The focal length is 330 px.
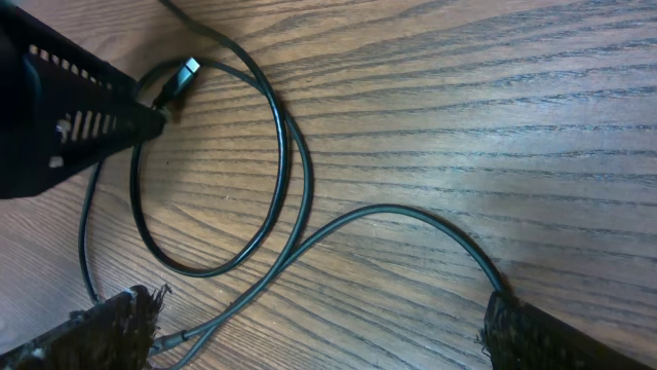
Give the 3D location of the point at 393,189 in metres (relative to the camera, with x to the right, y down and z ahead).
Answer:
(0.031, 0.003, 0.151)

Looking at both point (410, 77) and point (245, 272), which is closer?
point (410, 77)

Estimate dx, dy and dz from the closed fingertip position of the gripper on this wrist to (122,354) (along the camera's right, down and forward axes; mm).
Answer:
(-47, 5, -18)

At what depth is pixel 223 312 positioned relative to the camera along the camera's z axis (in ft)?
0.634

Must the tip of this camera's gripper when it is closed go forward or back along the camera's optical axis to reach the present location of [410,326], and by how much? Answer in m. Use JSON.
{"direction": "forward", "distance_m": 0.050}

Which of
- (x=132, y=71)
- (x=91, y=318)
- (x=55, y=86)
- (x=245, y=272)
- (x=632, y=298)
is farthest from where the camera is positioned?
(x=132, y=71)

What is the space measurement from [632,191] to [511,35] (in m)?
0.071

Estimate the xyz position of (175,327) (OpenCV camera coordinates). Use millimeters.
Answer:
(-98, 94, 216)

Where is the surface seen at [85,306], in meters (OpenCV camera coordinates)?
(-0.195, 0.100, 0.268)

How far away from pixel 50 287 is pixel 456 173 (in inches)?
13.91

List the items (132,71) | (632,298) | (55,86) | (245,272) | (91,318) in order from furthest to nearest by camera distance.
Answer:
(132,71), (245,272), (55,86), (632,298), (91,318)

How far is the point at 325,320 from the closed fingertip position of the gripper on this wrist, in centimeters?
7.7

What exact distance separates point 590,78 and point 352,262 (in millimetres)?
119

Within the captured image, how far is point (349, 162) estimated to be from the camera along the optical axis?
16.2cm

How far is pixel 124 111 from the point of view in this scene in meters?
0.180

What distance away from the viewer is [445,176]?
14.1cm

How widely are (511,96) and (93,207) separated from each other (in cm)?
30.1

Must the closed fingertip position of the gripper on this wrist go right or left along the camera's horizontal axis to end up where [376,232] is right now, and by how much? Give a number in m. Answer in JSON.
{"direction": "right", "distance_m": 0.024}

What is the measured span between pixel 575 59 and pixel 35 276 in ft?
1.419

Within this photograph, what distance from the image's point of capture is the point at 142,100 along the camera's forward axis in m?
0.244

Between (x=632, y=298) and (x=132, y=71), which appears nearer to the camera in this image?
(x=632, y=298)

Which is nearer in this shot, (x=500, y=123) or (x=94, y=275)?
(x=500, y=123)

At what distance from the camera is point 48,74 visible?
0.138 m

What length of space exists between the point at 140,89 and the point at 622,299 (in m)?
0.294

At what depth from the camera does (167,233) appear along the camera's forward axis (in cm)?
22.4

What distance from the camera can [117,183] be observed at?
0.254 meters

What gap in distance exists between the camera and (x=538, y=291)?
12.3cm
